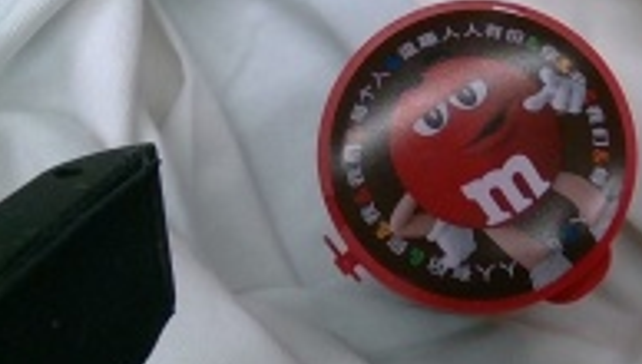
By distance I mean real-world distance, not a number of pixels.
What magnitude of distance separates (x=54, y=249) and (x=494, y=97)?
0.295 ft

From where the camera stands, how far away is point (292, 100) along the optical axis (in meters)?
0.233

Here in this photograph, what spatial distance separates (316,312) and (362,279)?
51mm

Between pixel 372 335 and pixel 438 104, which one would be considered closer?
pixel 438 104

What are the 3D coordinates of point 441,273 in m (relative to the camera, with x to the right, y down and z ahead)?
(0.023, 0.018, 0.137)

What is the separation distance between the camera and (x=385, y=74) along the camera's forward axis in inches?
5.73

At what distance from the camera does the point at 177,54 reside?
22.9 centimetres

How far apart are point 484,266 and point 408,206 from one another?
0.73 inches

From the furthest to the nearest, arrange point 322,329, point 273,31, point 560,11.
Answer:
point 273,31
point 560,11
point 322,329

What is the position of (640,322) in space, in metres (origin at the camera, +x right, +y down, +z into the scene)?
(0.087, 0.039, 0.185)

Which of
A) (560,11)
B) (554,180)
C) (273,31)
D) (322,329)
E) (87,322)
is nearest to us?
(87,322)

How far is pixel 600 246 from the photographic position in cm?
13.3

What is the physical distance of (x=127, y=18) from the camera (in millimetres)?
201

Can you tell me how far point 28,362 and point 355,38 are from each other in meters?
0.171

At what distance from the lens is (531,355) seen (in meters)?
0.176

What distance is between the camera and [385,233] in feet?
0.460

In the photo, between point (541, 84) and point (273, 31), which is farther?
point (273, 31)

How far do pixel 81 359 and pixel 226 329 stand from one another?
8.0 centimetres

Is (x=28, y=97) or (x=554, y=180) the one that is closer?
(x=554, y=180)

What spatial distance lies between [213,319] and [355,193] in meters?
0.043

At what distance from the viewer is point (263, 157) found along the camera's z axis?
230 mm

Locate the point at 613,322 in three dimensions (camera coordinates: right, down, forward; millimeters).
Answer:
(82, 40, 191)

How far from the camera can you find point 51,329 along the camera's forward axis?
0.075 metres
